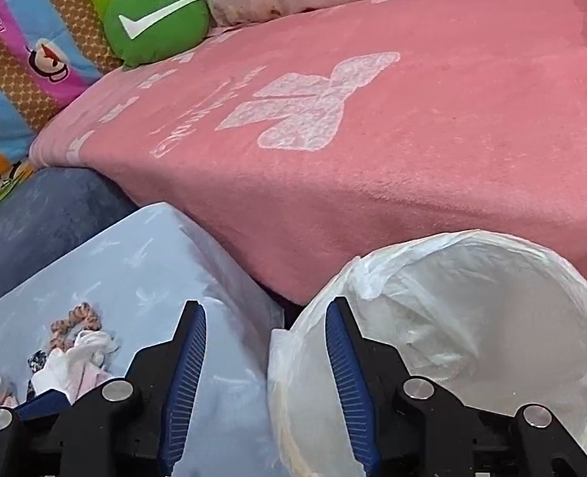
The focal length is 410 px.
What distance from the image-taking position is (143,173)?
658mm

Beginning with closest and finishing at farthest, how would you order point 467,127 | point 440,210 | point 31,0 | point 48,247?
1. point 440,210
2. point 467,127
3. point 48,247
4. point 31,0

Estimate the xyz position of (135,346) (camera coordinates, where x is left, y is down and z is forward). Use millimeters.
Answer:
(160, 112, 385)

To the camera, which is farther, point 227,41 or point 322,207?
point 227,41

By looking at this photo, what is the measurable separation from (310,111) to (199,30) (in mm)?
872

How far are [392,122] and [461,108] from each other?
0.085 metres

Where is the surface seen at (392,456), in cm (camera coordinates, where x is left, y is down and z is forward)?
(-2.0, 4.3, 7.0)

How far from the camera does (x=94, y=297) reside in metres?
0.467

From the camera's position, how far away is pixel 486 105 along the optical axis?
0.409 m

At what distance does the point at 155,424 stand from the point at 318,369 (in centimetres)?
27.0

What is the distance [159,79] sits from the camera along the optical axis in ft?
3.101

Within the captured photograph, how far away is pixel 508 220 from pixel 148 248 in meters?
0.419

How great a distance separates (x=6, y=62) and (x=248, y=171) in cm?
93.8

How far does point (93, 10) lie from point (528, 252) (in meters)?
1.377

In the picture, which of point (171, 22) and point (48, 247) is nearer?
point (48, 247)

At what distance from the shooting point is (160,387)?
85 mm

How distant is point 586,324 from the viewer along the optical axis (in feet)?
0.775

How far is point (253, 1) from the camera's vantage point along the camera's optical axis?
1068mm

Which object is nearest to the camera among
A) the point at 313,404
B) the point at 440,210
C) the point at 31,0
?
the point at 313,404

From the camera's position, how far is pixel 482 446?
0.071 m

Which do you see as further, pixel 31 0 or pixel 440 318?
pixel 31 0

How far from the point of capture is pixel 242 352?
34.4 cm

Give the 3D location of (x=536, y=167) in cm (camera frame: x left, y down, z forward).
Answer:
(-22.3, -6.1, 32.1)
